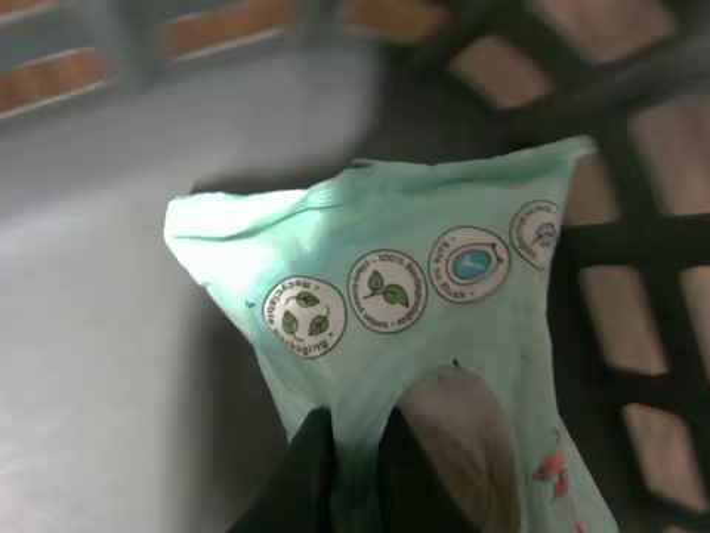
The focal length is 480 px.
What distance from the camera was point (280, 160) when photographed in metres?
0.100

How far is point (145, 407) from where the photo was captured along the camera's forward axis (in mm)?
96

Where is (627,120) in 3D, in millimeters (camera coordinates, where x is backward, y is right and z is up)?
(-83, 47, 25)

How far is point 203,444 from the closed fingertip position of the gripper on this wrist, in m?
0.030

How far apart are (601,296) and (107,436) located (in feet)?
0.353

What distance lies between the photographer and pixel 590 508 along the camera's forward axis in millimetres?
97

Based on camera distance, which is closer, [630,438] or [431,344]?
[431,344]

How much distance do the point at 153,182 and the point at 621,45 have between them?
8.6 cm

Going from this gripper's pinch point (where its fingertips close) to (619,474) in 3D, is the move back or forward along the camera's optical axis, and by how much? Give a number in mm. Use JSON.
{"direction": "forward", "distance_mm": 26}

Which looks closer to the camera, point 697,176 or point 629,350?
point 697,176

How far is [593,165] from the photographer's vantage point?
9.3 centimetres

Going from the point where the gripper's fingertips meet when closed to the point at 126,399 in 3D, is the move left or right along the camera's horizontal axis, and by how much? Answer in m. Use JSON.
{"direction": "left", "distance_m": 0.043}

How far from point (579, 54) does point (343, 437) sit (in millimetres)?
77

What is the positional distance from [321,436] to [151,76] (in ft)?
0.225

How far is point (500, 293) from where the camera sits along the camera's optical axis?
0.090 metres

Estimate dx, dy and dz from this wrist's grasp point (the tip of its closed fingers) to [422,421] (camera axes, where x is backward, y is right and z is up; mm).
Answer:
(8, 15, 6)

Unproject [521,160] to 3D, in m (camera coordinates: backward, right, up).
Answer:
(-0.095, 0.033, 0.021)

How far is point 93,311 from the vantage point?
0.302 feet

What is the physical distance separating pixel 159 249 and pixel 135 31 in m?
0.041

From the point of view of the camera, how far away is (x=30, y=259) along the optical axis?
8.9 centimetres

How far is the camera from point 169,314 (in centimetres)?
9.6

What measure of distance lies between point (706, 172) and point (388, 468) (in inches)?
2.69

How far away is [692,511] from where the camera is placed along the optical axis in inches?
4.27

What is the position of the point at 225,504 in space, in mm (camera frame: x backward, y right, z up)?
(-101, -28, -51)

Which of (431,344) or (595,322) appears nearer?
(431,344)
